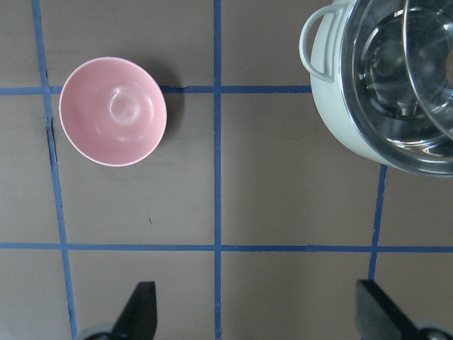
[request] Do I correct left or right to get aligned with the lid @ x=428, y=18?
[reply] right
[request] How far is the lid @ x=428, y=18 in front of your fingers, counting only the gripper's forward direction?
[reply] about 246 millimeters
[request] In the eye-in-hand camera, how far vertically is the lid @ x=428, y=18 from the gripper's approach line?
[reply] 213 millimeters up
